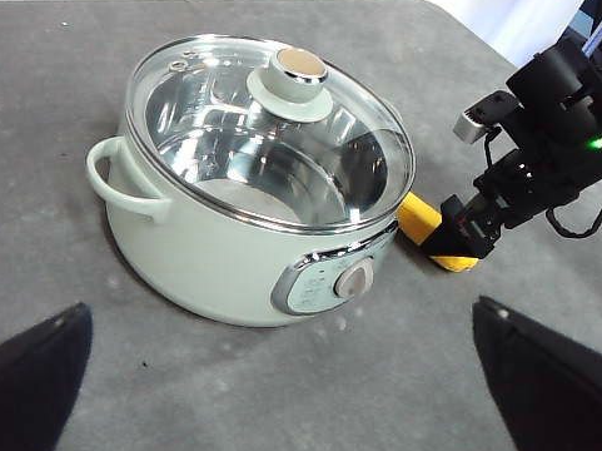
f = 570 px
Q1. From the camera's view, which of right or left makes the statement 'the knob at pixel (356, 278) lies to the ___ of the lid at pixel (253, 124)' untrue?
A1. left

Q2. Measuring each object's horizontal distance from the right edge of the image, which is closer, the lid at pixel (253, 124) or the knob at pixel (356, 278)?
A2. the knob

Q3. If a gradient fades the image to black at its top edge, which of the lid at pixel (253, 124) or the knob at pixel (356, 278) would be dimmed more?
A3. the lid

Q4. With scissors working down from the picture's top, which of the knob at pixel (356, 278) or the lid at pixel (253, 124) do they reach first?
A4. the lid

